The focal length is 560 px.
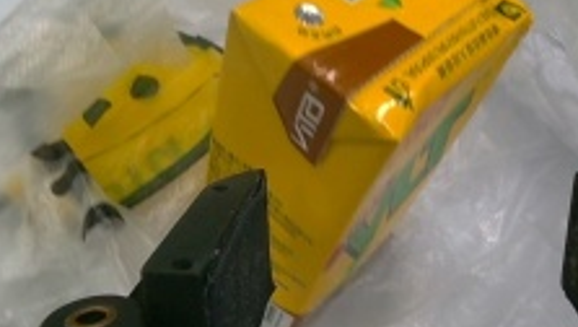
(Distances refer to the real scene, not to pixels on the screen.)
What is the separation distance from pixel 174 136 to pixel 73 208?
0.129ft

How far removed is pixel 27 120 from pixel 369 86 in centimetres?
15.4

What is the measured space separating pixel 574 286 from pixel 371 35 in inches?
2.37

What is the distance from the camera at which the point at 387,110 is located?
0.099 metres

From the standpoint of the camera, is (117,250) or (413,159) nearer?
(413,159)

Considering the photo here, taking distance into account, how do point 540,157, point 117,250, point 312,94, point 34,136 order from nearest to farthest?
point 312,94 < point 117,250 < point 34,136 < point 540,157

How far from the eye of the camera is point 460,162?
0.238 metres

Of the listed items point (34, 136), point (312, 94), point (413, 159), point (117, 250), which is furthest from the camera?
point (34, 136)

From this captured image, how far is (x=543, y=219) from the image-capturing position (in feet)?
0.742

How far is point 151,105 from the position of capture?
0.671 feet

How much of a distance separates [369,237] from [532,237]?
0.097m

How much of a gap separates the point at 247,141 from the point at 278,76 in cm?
2.3

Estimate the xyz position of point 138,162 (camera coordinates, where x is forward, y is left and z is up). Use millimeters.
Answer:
(193, 48, 0)

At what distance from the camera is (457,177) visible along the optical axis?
0.234m

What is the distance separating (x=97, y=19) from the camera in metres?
0.248

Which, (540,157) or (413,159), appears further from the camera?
(540,157)

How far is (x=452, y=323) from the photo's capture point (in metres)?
0.194

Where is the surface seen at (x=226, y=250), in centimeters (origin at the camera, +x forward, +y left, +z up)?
(8.0, 0.8, -1.2)

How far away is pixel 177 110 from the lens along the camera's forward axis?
205mm

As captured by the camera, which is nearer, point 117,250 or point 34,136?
point 117,250

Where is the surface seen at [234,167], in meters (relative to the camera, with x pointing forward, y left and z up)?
(0.137, 0.012, -0.001)

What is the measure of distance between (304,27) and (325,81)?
0.013 metres

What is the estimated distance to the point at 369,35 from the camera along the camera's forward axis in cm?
10.9
